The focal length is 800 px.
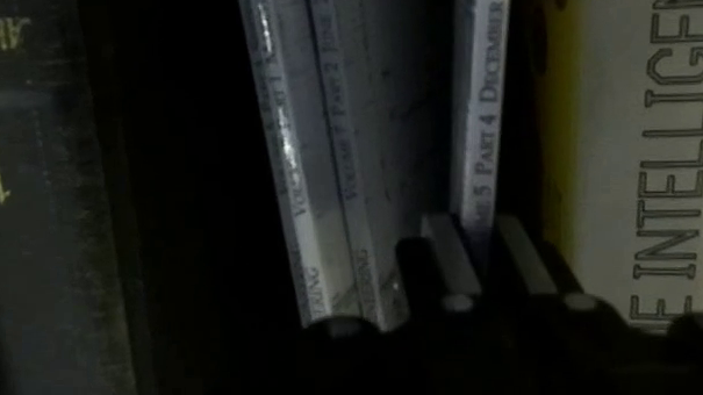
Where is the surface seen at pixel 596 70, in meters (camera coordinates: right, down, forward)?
(0.056, -0.029, 0.184)

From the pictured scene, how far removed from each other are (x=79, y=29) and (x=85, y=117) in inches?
0.66

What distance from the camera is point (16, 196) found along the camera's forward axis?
15.8 centimetres

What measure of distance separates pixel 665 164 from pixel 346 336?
0.105 meters

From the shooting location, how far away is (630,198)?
0.196m

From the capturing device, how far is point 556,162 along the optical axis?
0.201 metres

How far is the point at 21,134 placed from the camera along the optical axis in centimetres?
15.2

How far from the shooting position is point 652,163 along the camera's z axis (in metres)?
0.191

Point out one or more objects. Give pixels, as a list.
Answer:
- thin white book [488,1]

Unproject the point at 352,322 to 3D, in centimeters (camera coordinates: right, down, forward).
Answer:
(0.0, 1.9, 12.6)

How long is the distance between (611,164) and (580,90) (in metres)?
0.020

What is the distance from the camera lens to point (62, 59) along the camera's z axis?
0.144m

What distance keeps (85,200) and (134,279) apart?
2.2 centimetres

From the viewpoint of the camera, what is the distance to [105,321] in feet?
0.545

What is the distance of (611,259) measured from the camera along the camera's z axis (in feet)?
0.669
